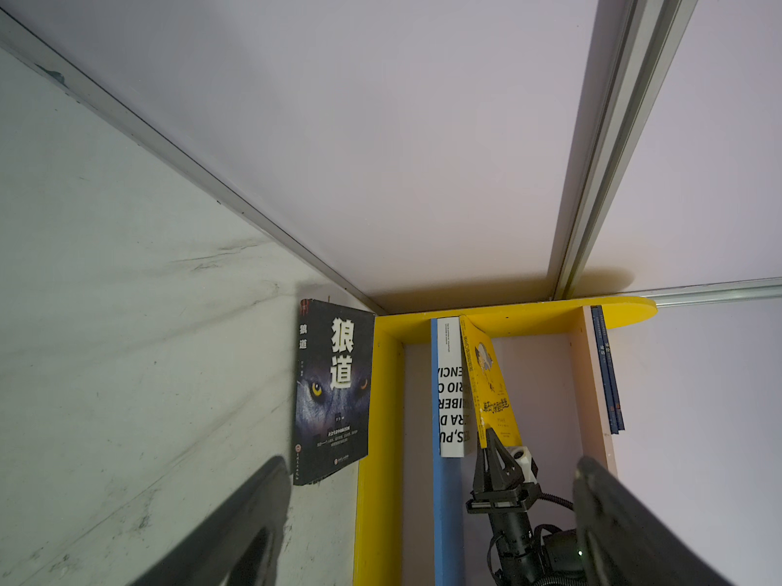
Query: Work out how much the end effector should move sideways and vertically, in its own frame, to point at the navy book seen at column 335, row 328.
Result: 136 mm left and 169 mm down.
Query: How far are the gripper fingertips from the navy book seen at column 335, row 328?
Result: Around 397 mm.
